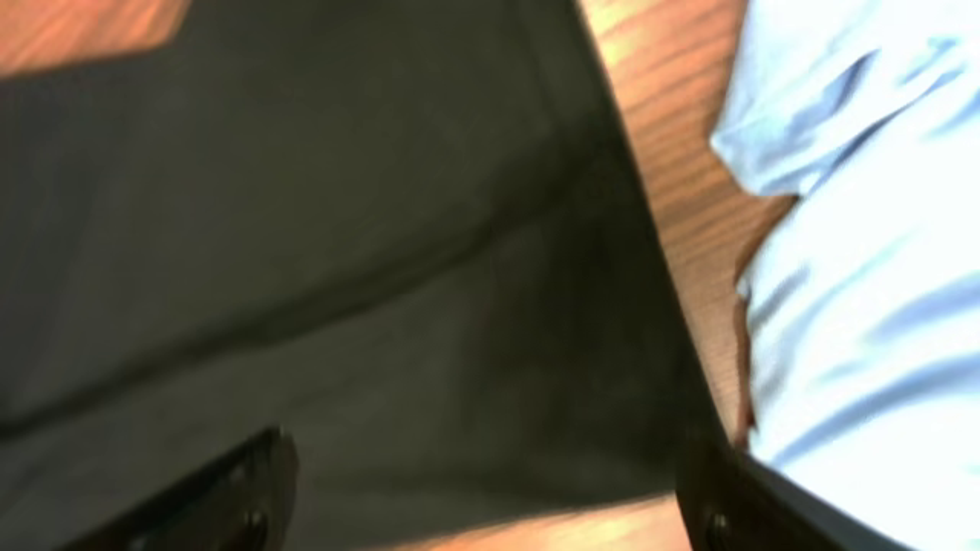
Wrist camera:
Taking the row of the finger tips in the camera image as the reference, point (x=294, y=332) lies above it.
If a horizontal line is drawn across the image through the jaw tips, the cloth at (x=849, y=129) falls above it.
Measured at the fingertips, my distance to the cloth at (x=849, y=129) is 6.1 in.
